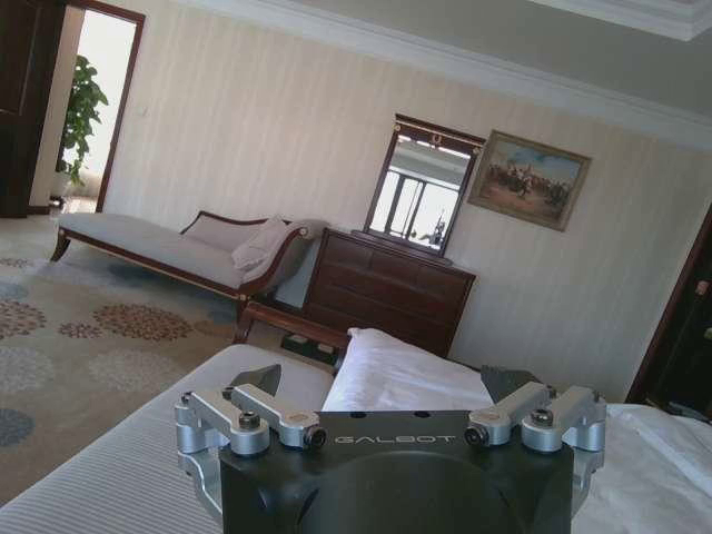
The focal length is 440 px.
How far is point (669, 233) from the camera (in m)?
3.42
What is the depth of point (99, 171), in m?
4.97
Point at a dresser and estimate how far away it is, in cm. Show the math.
Location: (369, 284)
Edge pixels: (314, 269), (459, 318)
Apparent size = √((459 - 314)² + (318 - 269)²) = 153 px
Real size ≈ 113.7 cm
Depth = focal length · real size / apparent size = 440 · 113.7 / 153 = 327.0 cm
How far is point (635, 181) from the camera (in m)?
3.41
